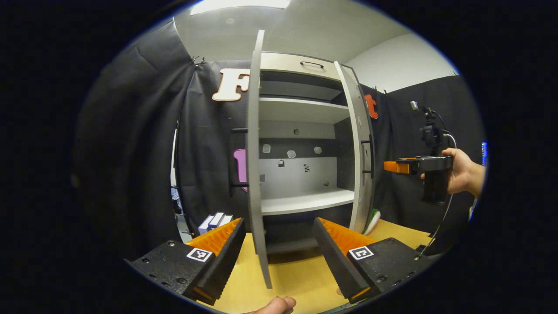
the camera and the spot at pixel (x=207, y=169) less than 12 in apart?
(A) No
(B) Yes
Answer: A
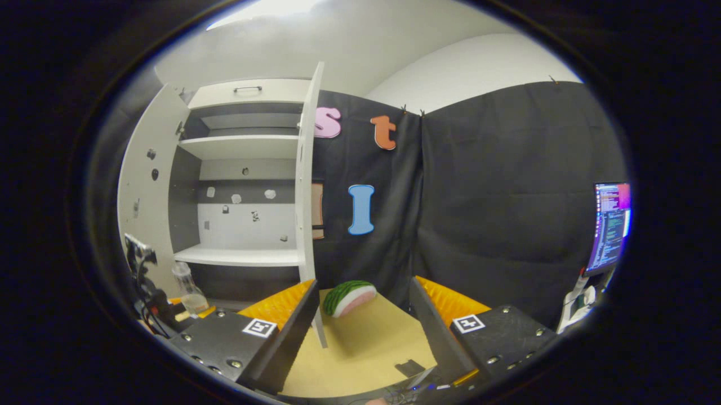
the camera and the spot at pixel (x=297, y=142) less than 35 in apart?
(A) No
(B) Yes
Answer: B
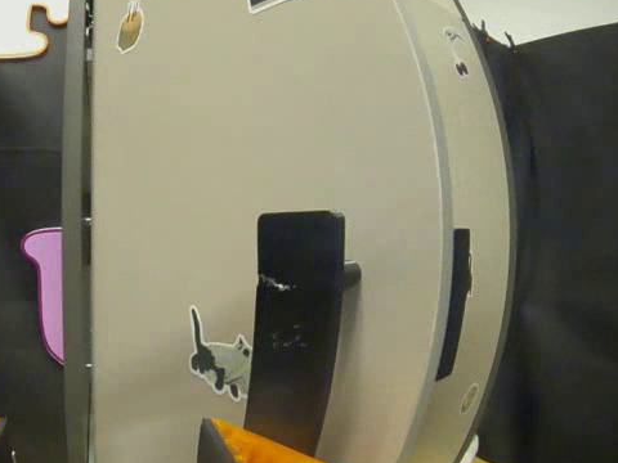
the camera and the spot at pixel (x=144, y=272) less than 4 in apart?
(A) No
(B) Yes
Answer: A
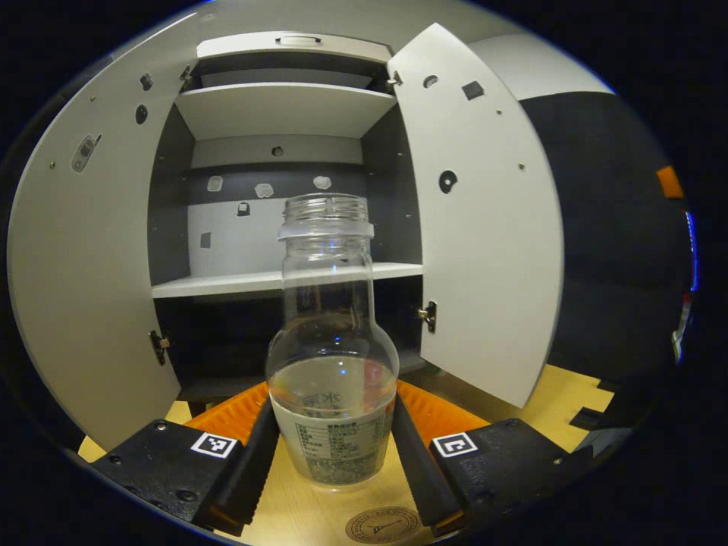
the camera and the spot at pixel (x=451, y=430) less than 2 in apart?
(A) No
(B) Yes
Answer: A
